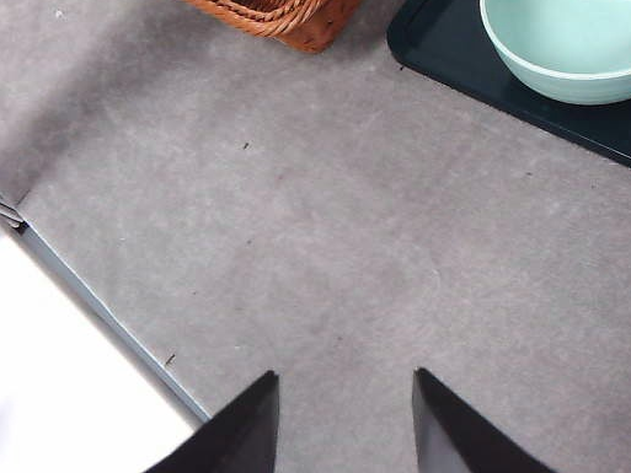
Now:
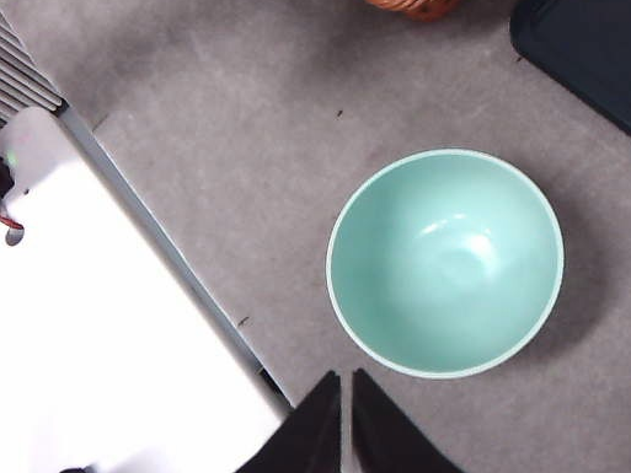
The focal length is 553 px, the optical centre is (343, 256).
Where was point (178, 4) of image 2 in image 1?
[91, 79]
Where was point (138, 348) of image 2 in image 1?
[66, 408]
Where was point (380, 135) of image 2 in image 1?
[285, 158]
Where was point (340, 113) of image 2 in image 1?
[246, 145]
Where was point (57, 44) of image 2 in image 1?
out of view
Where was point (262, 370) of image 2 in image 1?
[196, 408]
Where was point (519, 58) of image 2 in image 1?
[401, 67]
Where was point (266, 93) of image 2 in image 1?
[176, 141]
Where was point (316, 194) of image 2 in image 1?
[231, 223]
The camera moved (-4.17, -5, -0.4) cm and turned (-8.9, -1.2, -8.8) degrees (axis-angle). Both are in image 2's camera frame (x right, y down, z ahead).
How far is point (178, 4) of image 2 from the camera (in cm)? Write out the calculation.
Same point in image 1: (91, 79)
Lens distortion: small
With the camera's turn undone = (91, 79) rotated by (8.9, 1.2, 8.8) degrees = (126, -58)
Shift in y = -58 − 4 = -62 px
Pixels from centre = -58 − 256 = -314 px
Depth = (focal length × move down − pixels from centre × move ahead) ÷ shift = (553 × (-5) − (-314) × (-0.4)) ÷ (-62) = (-2765 − 125.6) ÷ (-62) = -2890.6 ÷ (-62) = 46.6 cm
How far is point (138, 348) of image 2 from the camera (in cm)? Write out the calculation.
Same point in image 1: (66, 408)
Lens distortion: small
With the camera's turn undone = (66, 408) rotated by (8.9, 1.2, 8.8) degrees = (74, 277)
Shift in y = 277 − 348 = -71 px
Pixels from centre = 277 − 256 = 21 px
Depth = (focal length × move down − pixels from centre × move ahead) ÷ shift = (553 × (-5) − 21 × (-0.4)) ÷ (-71) = (-2765 − (-8.4)) ÷ (-71) = -2756.6 ÷ (-71) = 38.8 cm
